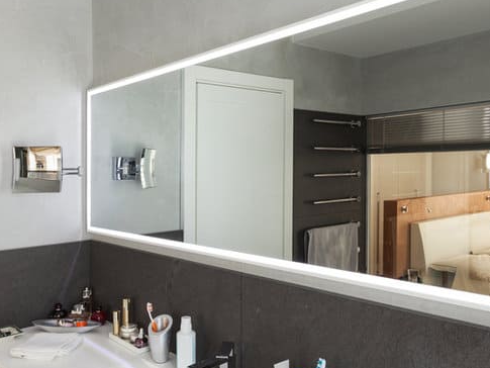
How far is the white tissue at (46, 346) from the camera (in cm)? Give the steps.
Opposite edges: (12, 346), (78, 346)
Real size ≈ 24.9 cm
Size in pixels = 78 − 12 = 66 px
Focal length ≈ 490 px
Distance from the camera = focal length × real size / size in pixels = 490 × 24.9 / 66 = 184.9 cm
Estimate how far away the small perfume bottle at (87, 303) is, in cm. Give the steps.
Opposite edges: (86, 286), (88, 316)
Real size ≈ 13.3 cm
Size in pixels = √((88 − 86)² + (316 − 286)²) = 30 px
Distance from the camera = focal length × real size / size in pixels = 490 × 13.3 / 30 = 217.2 cm
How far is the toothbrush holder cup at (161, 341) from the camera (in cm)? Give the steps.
Opposite edges: (162, 314), (156, 363)
Real size ≈ 16.9 cm
Size in pixels = √((162 − 156)² + (363 − 314)²) = 49 px
Distance from the camera = focal length × real size / size in pixels = 490 × 16.9 / 49 = 169.0 cm
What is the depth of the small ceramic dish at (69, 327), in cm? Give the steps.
Opposite edges: (32, 323), (100, 327)
Real size ≈ 28.3 cm
Size in pixels = √((100 − 32)² + (327 − 323)²) = 68 px
Distance from the camera = focal length × real size / size in pixels = 490 × 28.3 / 68 = 203.9 cm
